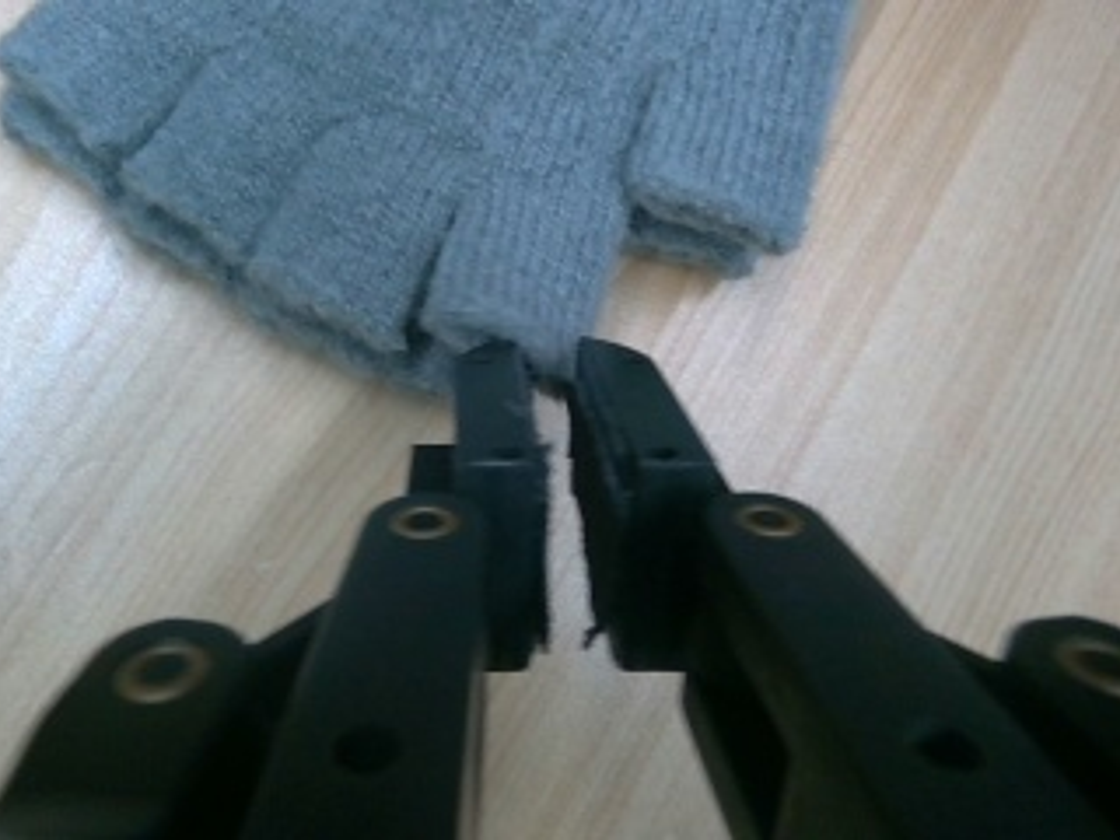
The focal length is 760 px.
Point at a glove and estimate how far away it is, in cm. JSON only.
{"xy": [400, 162], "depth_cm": 11.7}
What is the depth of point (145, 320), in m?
0.119
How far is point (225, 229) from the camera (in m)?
0.116
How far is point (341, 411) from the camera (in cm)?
12.2
